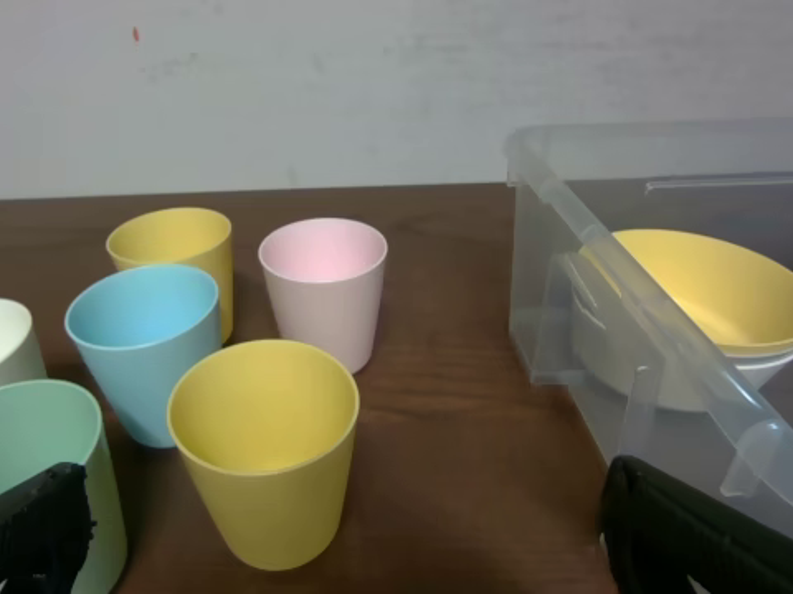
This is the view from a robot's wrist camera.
Which is nearer to bumping into the top border of the picture: the yellow cup near column 266, row 398 or the matte pink cup near column 321, row 253? The matte pink cup
If the image were spun half a turn in its own plane, would the pale green cup near column 27, row 428 lie to the right or left of the yellow cup near column 266, row 398? Right
To grab the pale green cup near column 27, row 428 from the side while staying clear of the matte pink cup near column 321, row 253, approach from its right or left side, camera's view? Left
If you ran np.flipud on the photo, which side would the yellow bowl near column 750, row 304 appear on, left or right? Right
In a depth image where larger numbers mean farther from the camera, which would have the larger value, the matte pink cup near column 321, row 253 or the pale green cup near column 27, row 428? The matte pink cup
